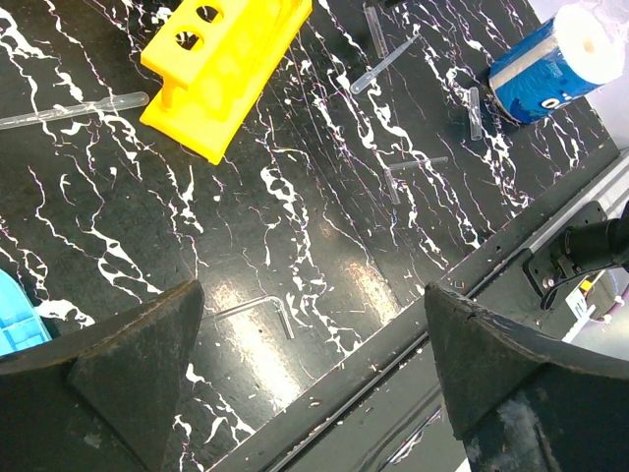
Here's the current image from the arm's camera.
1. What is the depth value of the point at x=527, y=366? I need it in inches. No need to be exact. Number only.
3
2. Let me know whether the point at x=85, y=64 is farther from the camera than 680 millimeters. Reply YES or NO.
NO
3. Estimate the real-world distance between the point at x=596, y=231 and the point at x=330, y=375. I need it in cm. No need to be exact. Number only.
39
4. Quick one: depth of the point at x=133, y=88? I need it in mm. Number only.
352
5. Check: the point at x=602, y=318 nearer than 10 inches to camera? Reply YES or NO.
NO
